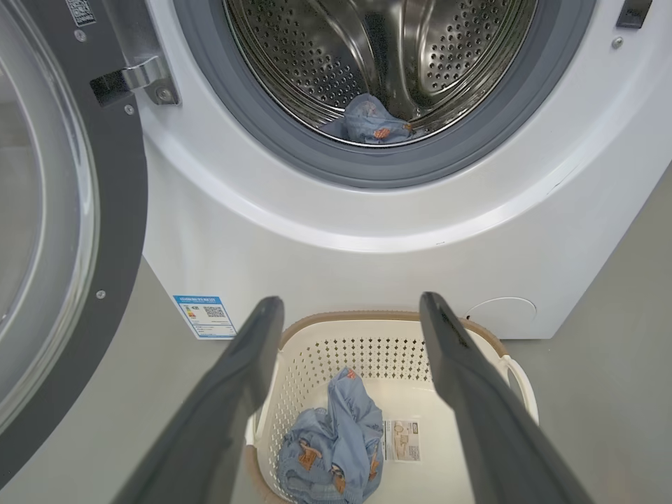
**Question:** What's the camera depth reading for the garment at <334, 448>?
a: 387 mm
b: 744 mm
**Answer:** a: 387 mm

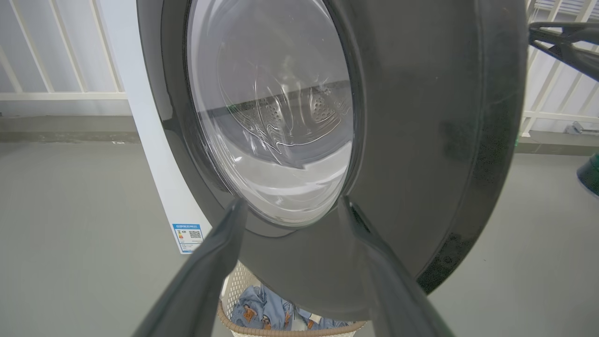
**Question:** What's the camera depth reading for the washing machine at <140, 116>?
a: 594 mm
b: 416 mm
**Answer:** b: 416 mm

